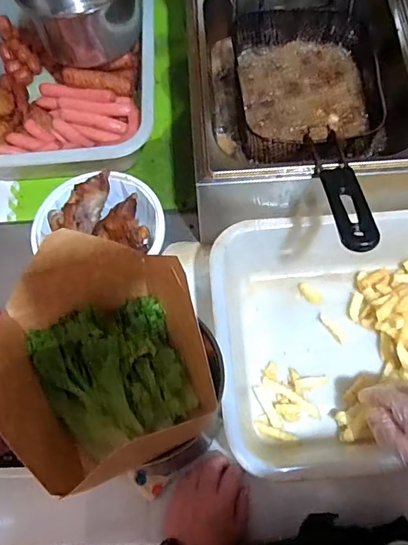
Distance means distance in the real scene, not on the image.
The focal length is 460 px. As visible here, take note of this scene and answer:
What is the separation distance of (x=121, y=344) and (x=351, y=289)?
1.069 feet

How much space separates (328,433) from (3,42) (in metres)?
0.780

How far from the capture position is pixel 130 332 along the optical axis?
1.495 feet

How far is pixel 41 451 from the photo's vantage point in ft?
1.166

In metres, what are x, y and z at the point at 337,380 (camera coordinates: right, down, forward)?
(0.168, 0.137, 0.576)

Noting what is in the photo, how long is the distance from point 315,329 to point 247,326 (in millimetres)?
89

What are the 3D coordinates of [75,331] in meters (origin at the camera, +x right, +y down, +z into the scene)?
(-0.128, 0.060, 0.457)

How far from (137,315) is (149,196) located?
0.201 m

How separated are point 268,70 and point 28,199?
399mm

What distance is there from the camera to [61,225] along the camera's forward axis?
1.951 feet

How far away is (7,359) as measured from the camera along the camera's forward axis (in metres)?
0.378

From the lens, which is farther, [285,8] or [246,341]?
[285,8]

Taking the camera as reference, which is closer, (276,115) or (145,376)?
(145,376)

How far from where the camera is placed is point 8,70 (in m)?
0.779

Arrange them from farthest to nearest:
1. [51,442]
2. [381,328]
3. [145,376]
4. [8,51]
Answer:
[8,51], [381,328], [145,376], [51,442]

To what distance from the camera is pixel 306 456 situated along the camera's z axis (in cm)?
53.4

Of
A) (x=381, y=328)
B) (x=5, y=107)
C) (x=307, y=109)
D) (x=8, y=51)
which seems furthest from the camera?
(x=8, y=51)

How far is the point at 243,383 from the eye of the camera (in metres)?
0.570

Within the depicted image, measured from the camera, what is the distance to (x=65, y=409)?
0.433 m

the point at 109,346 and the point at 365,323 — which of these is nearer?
the point at 109,346

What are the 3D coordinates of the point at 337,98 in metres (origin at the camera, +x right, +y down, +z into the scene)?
(0.182, -0.234, 0.645)

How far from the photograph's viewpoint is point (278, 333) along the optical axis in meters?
0.598

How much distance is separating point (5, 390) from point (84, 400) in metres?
0.093
